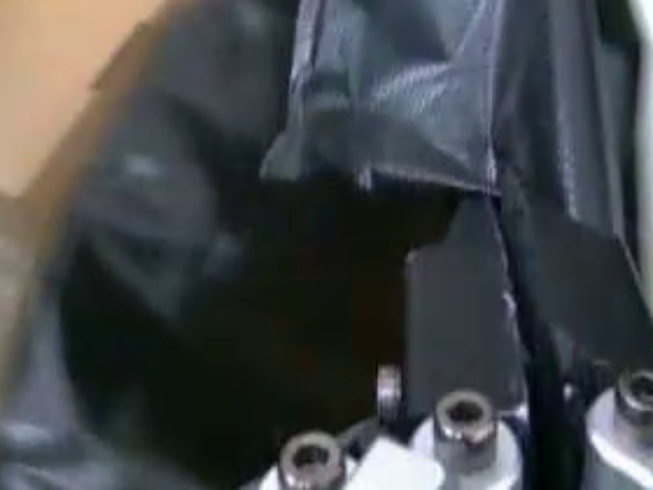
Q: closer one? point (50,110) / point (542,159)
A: Point (542,159)
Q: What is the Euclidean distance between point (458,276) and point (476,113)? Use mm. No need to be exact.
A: 34 mm
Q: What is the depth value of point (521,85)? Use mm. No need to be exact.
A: 132 mm
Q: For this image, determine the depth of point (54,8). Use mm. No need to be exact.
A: 490 mm
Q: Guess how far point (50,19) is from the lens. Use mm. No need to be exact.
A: 487 mm
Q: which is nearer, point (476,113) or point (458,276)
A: Point (458,276)
